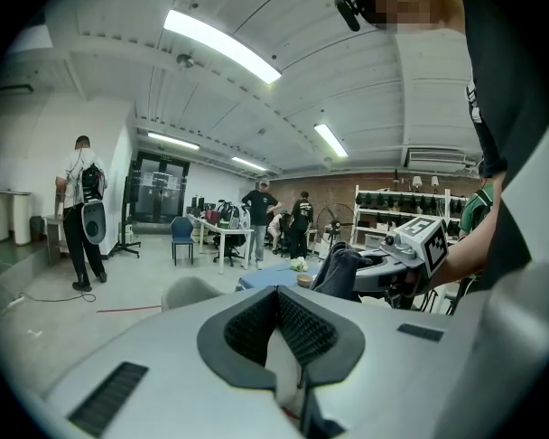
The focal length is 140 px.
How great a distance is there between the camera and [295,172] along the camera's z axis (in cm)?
505.7

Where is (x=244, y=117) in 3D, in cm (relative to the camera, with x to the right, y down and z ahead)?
(-61.6, -206.5, 236.5)

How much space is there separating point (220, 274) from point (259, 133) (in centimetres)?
315.1

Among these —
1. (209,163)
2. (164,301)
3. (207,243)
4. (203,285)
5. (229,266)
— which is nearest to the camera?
(164,301)

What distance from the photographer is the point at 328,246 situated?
3.631 m

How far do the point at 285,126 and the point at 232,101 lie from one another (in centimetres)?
112.5

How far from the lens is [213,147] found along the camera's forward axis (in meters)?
3.473

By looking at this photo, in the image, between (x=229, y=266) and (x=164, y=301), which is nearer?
(x=164, y=301)

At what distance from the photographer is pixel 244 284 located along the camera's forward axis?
840mm

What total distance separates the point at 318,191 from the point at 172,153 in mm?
5080

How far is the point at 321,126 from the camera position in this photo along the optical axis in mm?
1885

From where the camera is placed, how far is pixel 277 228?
3.898 meters

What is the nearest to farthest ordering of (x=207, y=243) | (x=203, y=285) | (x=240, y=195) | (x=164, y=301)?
1. (x=164, y=301)
2. (x=203, y=285)
3. (x=207, y=243)
4. (x=240, y=195)

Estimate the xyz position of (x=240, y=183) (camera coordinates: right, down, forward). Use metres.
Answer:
(-1.527, -1.611, 5.955)

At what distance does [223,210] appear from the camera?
228.8 centimetres

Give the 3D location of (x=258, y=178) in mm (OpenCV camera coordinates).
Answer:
(-737, -1917, 6183)

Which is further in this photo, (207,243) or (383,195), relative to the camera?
(207,243)

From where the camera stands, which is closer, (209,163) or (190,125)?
(190,125)

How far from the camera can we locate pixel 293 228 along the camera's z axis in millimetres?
3246

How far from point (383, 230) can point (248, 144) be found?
4.114m

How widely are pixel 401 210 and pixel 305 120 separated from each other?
2.789 meters

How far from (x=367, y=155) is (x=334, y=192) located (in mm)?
1473

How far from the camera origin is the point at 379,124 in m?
1.822
